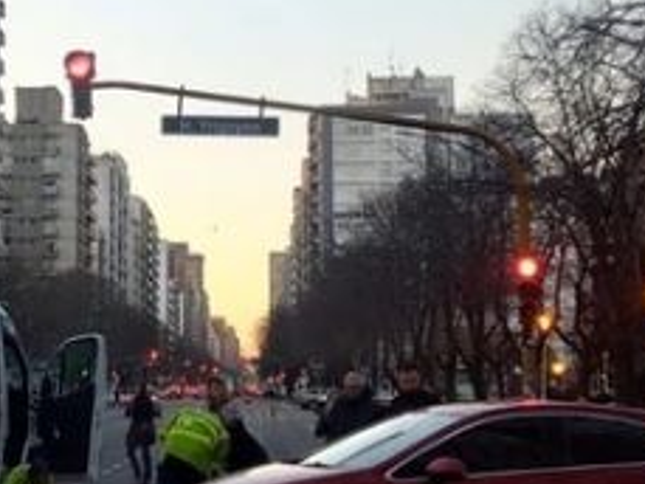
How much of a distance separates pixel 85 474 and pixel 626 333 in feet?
69.4

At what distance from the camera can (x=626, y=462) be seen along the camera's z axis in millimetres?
12314

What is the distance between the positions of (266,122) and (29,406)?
4.99 m

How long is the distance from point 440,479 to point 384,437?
0.83 meters

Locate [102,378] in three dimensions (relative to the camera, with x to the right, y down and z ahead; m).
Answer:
(-2.79, 1.74, 21.64)

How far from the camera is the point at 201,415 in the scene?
14728 millimetres

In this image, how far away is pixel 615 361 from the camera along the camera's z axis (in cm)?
4364

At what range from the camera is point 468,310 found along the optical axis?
5800 centimetres

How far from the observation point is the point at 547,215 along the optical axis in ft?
132

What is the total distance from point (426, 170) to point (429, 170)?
1.60m

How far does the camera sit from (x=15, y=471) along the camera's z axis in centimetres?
1814

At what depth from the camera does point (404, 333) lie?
7629 centimetres

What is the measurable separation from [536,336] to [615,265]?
50.7 feet

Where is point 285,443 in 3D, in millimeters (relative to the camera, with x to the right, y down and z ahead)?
(-1043, 5710, 48407)

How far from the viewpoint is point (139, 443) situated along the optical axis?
29.9 m

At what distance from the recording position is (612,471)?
12231 millimetres

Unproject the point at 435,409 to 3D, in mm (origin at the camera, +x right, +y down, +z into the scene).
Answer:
(835, 1247, 12749)

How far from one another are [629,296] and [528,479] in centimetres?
2950
